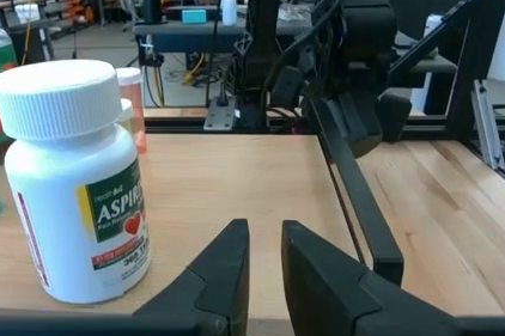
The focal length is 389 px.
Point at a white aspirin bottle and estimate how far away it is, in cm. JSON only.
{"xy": [74, 177], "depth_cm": 13.8}
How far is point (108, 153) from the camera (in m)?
0.145
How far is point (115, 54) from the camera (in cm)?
439.3
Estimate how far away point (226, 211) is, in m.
0.224
